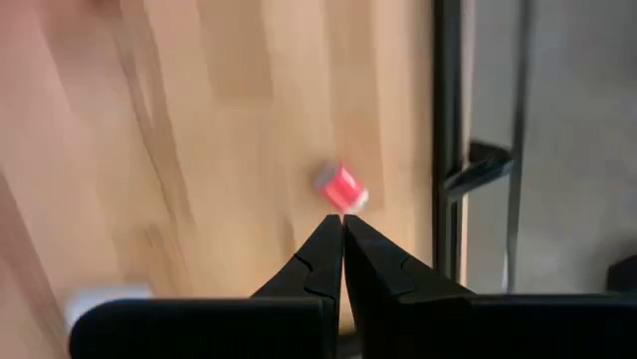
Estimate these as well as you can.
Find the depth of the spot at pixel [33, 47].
19.6 centimeters
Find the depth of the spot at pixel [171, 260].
26.0 centimeters
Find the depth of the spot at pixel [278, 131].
26.0 centimeters
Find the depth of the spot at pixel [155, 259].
25.6 centimeters
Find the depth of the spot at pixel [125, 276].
25.1 centimeters
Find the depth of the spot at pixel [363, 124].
28.3 centimeters
